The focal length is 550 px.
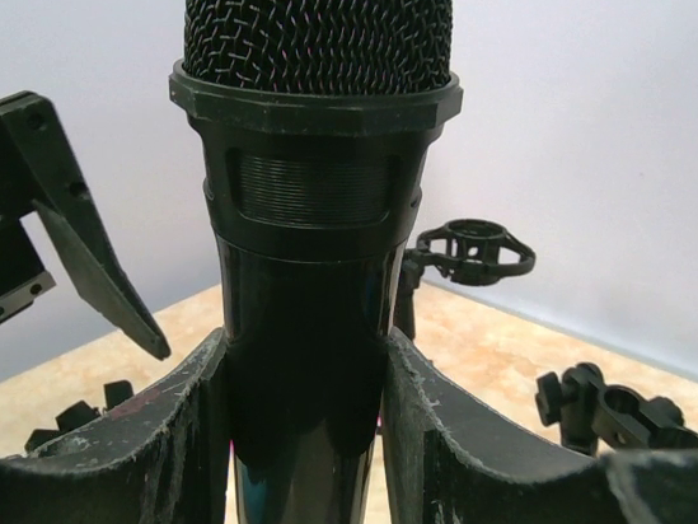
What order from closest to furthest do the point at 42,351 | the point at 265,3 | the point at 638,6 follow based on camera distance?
the point at 265,3, the point at 638,6, the point at 42,351

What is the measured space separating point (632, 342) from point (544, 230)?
15.5 cm

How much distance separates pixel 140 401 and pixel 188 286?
812mm

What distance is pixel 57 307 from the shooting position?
2.419 ft

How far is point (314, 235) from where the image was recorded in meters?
0.09

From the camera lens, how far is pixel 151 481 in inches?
2.59

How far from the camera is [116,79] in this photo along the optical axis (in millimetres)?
721

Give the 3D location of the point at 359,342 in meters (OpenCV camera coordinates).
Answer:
(0.002, 0.016, 0.110)

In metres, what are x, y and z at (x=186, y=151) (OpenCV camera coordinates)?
(-0.245, -0.165, 0.817)

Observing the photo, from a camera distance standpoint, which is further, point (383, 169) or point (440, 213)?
point (440, 213)

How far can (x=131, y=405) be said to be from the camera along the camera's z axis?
91mm

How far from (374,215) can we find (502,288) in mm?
663

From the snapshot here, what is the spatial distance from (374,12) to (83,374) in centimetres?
69.8

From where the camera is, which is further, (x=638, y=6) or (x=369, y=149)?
(x=638, y=6)

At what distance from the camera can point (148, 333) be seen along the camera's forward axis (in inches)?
9.07

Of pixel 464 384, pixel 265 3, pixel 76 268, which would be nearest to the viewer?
pixel 265 3

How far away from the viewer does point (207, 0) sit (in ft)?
0.27

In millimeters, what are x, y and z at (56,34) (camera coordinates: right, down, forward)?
(-362, -281, 661)

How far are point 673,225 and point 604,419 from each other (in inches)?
14.41

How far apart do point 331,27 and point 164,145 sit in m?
0.77

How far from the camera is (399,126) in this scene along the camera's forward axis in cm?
8.4

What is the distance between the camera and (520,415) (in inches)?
20.88

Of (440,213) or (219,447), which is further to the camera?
(440,213)
